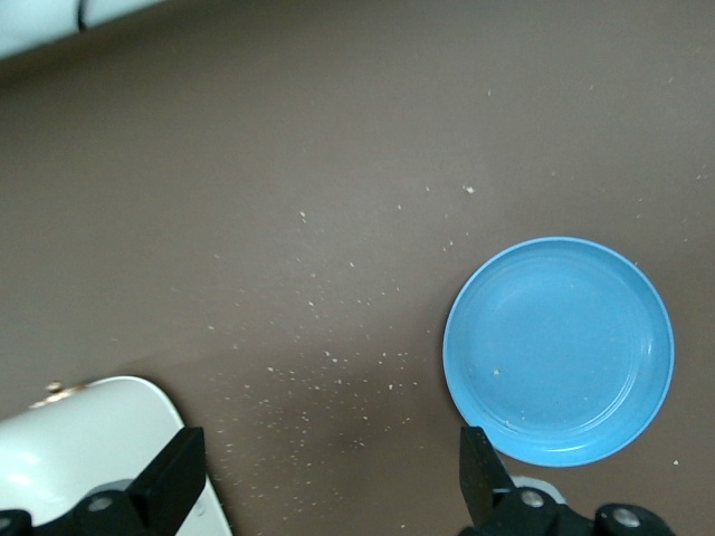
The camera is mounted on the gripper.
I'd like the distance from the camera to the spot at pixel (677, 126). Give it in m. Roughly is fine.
I'd say 0.40 m.
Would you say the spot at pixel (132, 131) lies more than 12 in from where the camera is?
Yes.
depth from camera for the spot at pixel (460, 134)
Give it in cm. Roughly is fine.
About 40 cm from the camera.
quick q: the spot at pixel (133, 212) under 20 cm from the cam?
No.
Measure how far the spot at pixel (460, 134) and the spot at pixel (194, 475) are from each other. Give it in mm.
Estimated: 354 mm.
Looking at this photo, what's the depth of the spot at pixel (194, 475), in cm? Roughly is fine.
Approximately 14 cm.
